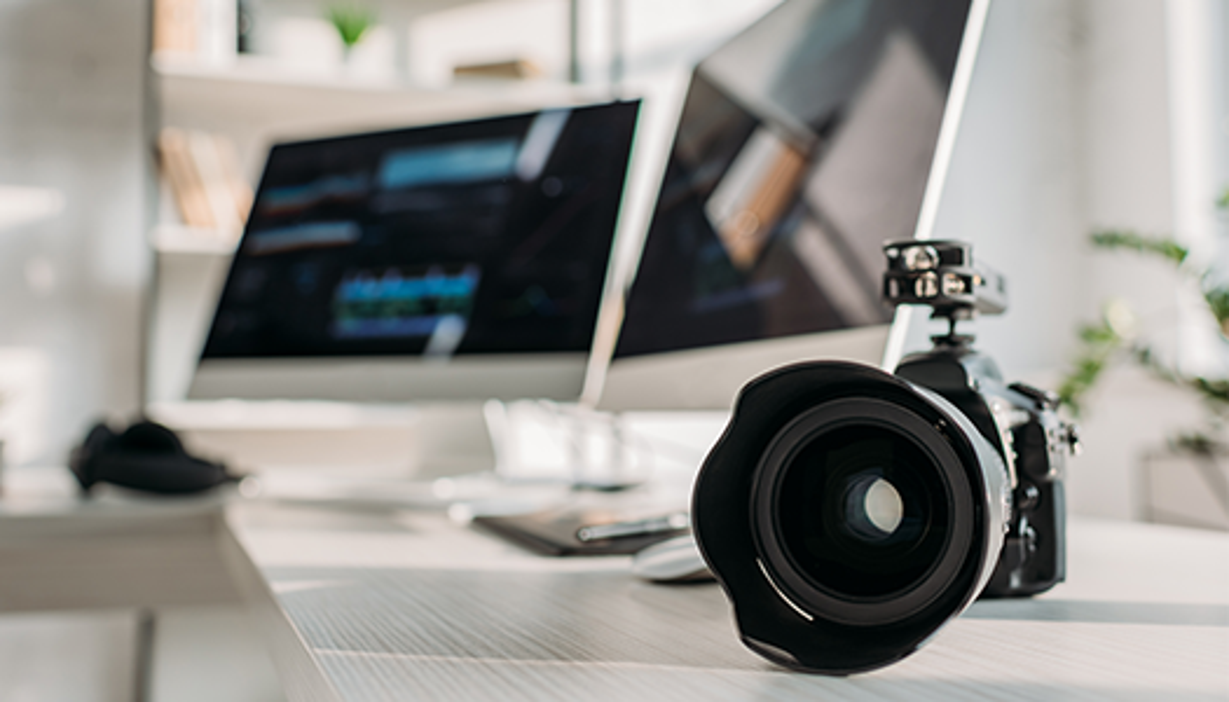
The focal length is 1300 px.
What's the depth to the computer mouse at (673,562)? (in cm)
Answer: 80
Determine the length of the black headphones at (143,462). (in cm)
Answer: 19
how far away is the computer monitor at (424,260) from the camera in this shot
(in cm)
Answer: 157
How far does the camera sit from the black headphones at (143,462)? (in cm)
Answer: 143
